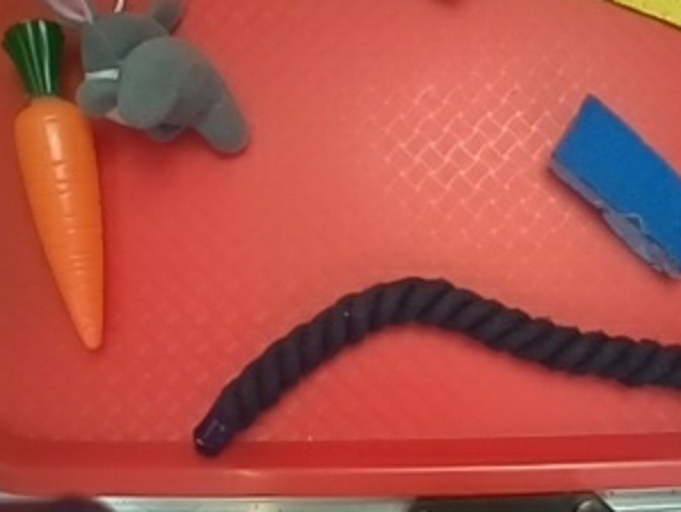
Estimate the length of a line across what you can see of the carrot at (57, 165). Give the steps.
Real size ≈ 12.1 cm
Endpoints: (38, 18), (81, 340)
Apparent size = sqrt((81 - 38)^2 + (340 - 18)^2) = 325 px
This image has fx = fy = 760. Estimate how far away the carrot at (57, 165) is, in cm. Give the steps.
Depth = focal length * real size / apparent size = 760 * 12.1 / 325 = 28.3 cm
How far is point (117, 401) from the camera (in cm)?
28.4
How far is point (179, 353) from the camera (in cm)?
28.7
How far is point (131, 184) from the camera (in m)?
0.29
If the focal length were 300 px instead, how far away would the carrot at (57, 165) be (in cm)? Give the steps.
Depth = focal length * real size / apparent size = 300 * 12.1 / 325 = 11.2 cm
